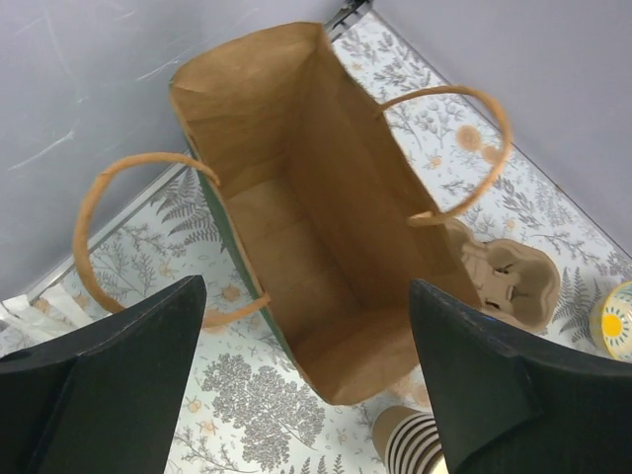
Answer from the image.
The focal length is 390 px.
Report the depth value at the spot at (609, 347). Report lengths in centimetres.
About 49.4 cm.
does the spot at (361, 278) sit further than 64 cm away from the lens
no
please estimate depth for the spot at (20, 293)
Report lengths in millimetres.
466 mm.
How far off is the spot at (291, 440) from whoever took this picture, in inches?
17.9 in or so.
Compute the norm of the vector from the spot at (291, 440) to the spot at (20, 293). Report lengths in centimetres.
About 37.3 cm.
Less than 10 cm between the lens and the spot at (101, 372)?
yes
